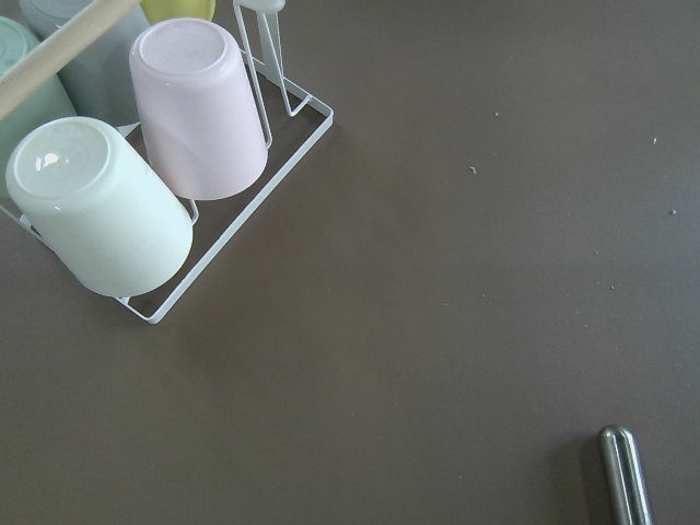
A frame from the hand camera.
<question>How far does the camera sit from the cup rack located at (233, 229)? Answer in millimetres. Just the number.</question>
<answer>403</answer>
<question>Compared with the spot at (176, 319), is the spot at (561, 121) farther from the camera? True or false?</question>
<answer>True</answer>
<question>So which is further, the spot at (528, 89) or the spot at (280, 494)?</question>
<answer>spot at (528, 89)</answer>
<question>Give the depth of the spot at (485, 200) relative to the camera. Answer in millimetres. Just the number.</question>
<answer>432</answer>
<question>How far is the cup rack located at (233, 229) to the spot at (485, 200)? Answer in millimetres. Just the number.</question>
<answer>211</answer>
